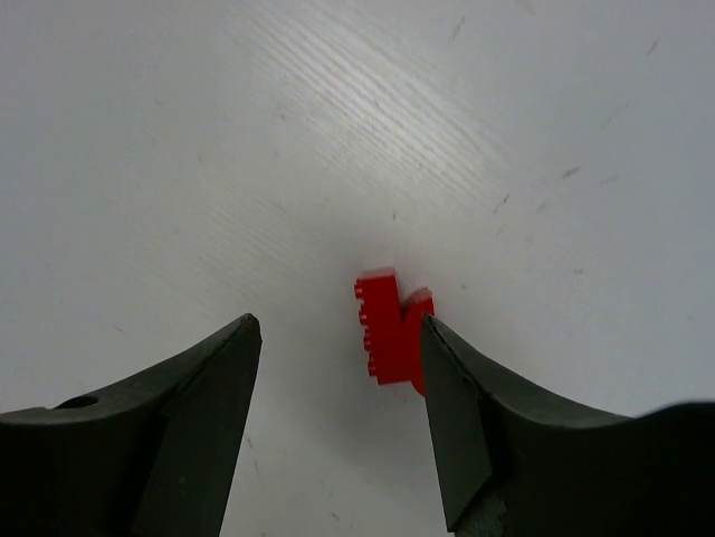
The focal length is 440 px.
Is the white table at [222, 134] or is the spot at [448, 371] the farther one from the camera?
(A) the spot at [448, 371]
(B) the white table at [222, 134]
=> B
I'd like to know the distance between the white table at [222, 134] and the red brick at [389, 330].
(A) 472 millimeters
(B) 272 millimeters
(C) 157 millimeters
=> C
Measured from the camera, is the red brick at [389, 330] farther than the spot at [173, 309]?
(A) No
(B) Yes
=> A
If you stretched a string from the spot at [333, 119] straight to the spot at [240, 270], how long would it be?
(A) 159 millimeters
(B) 227 millimeters
(C) 111 millimeters
=> C
i need the depth for the spot at [201, 245]
(A) 163 millimeters
(B) 282 millimeters
=> B
Which has the larger depth value, the spot at [242, 347] or the spot at [400, 191]?
(A) the spot at [400, 191]
(B) the spot at [242, 347]
=> A
What is the depth value of the spot at [333, 119]?
(A) 473 millimeters
(B) 849 millimeters
(C) 263 millimeters
=> C
